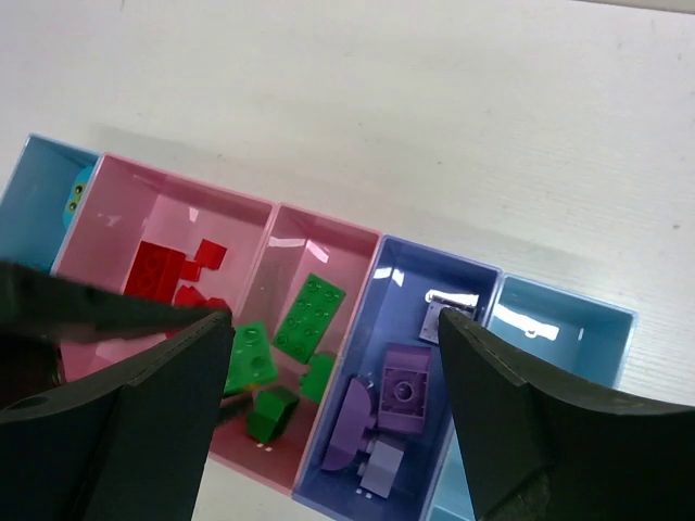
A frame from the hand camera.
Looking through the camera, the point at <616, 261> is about 31 cm away.
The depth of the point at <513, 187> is 33 cm.
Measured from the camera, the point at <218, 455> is 26 cm away.
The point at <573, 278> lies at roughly 31 cm from the camera.
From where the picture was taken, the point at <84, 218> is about 32 cm away.
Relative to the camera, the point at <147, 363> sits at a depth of 10 cm.
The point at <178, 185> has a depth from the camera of 33 cm.
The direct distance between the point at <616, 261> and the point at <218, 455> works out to 30 cm.
